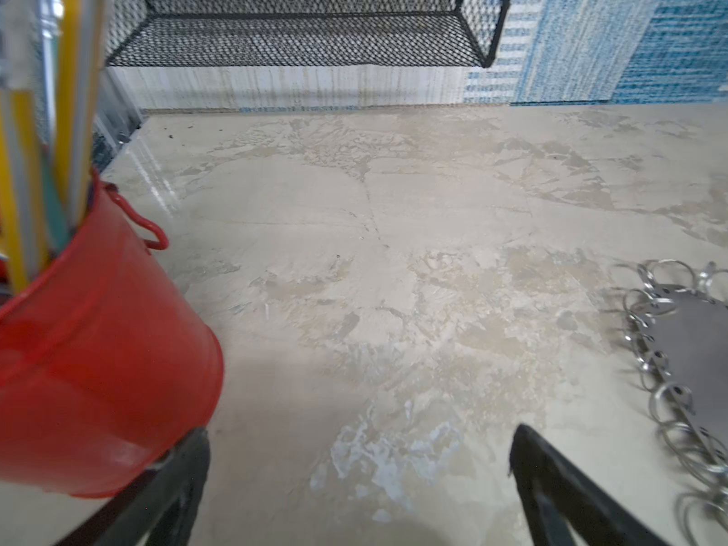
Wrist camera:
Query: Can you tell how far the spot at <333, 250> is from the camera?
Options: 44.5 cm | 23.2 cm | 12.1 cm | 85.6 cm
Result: 23.2 cm
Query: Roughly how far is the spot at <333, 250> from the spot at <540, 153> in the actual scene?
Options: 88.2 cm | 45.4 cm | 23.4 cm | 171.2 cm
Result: 23.4 cm
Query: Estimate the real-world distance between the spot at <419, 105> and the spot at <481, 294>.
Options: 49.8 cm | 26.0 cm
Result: 26.0 cm
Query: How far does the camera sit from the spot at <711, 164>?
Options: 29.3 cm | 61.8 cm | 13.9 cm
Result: 29.3 cm
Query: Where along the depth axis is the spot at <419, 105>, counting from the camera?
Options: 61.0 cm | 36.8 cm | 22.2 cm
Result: 36.8 cm
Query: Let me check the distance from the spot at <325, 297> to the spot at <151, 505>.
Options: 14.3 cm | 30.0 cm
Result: 14.3 cm
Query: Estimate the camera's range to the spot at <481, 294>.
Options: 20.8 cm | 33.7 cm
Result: 20.8 cm
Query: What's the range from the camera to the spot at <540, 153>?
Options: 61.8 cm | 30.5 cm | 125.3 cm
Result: 30.5 cm
